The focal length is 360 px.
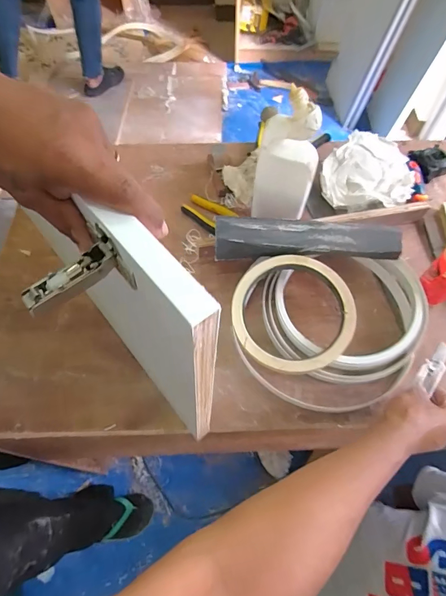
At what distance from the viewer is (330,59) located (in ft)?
7.144

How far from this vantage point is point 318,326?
1.989 ft

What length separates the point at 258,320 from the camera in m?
0.615

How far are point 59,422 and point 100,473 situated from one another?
0.761m

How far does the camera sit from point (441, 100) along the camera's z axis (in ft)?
5.484

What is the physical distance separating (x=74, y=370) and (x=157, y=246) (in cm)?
40.7

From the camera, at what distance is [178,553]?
261 mm

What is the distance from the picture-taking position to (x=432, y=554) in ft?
2.067

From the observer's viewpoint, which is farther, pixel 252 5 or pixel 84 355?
pixel 252 5

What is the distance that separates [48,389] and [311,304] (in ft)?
1.450

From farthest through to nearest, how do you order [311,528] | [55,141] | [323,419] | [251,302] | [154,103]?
[154,103] → [251,302] → [323,419] → [311,528] → [55,141]

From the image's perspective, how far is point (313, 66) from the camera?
2.212 metres

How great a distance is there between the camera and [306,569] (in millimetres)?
266

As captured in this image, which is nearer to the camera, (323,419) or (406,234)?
(323,419)

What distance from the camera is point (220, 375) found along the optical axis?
0.552m

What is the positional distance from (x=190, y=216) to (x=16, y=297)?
335 mm

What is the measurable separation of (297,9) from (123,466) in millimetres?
2507

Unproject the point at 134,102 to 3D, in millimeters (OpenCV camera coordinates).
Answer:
(-496, -1098, 2043)

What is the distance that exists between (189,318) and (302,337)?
39.6 cm

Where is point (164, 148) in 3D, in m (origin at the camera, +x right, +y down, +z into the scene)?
(-0.130, -0.333, 0.812)

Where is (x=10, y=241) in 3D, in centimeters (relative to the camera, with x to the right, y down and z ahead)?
(-39.7, -10.5, 68.0)

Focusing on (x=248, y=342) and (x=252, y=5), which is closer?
(x=248, y=342)

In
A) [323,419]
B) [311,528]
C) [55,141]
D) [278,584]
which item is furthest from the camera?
[323,419]
